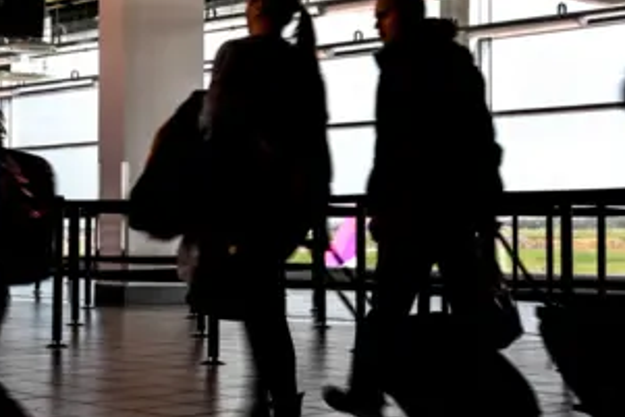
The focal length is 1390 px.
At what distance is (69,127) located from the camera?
2408cm

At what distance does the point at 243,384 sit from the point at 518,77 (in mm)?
12726

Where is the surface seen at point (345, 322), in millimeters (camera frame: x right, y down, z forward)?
(226, 779, 9551)

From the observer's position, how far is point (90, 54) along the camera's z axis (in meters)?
23.7

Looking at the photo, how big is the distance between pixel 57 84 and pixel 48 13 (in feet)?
7.38

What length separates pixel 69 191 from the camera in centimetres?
2353

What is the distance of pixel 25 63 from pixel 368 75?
7917 mm

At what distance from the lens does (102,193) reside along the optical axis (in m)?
12.9

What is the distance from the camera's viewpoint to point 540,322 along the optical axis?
356 cm

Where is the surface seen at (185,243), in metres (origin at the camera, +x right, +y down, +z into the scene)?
(-0.35, 0.10, 3.86)

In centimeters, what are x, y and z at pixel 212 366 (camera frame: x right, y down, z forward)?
(-46, 73, 646)

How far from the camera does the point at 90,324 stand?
30.6 feet

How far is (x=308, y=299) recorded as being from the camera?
1308 centimetres

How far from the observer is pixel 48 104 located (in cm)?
2458

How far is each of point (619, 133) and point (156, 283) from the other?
6.71m

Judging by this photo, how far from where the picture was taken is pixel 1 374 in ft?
20.2

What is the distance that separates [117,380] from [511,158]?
12.6 meters

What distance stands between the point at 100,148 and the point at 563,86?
6715mm
